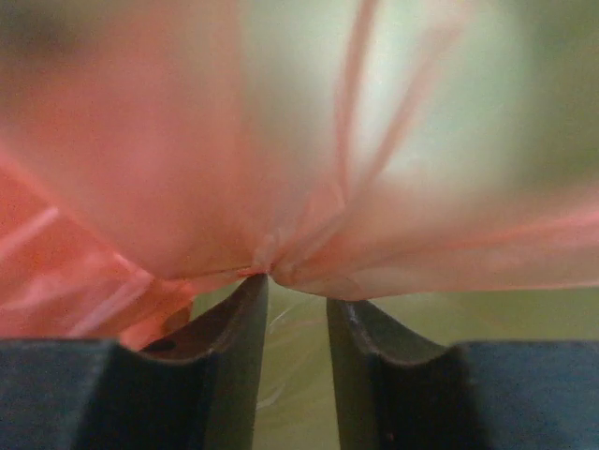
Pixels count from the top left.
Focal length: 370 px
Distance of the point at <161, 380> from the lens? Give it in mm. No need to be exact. Around 45 millimetres
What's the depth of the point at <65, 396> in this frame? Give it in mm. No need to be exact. Around 31 millimetres
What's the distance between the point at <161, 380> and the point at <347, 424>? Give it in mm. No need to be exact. Around 57 millimetres
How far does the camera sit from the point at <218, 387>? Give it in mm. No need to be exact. Around 62 millimetres
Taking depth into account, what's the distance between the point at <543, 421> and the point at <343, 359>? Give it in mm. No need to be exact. Around 66 millimetres
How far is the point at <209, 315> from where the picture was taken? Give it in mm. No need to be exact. Around 96 millimetres
